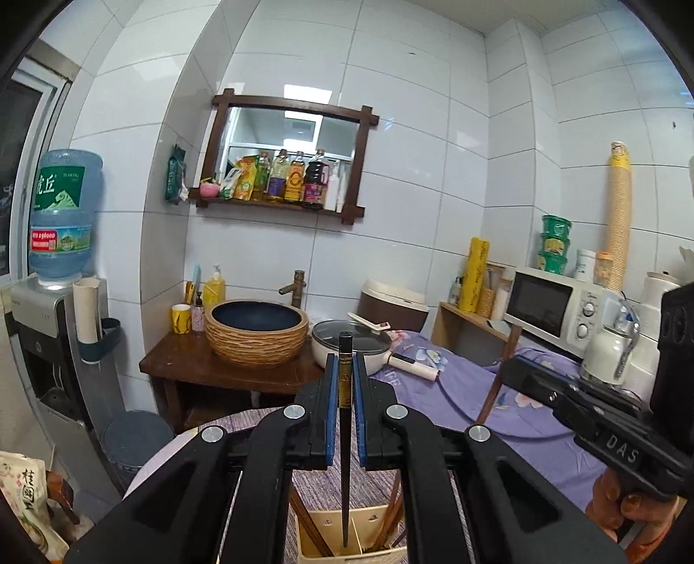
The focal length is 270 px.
What depth does the camera see the lidded white pot @ 329,339 at?
about 85.8 cm
Find the distance between the basin @ 256,332 and the camera.
about 76.8 cm
depth check: point 177,471 vs the purple floral cloth @ 463,392, which is farther
the purple floral cloth @ 463,392
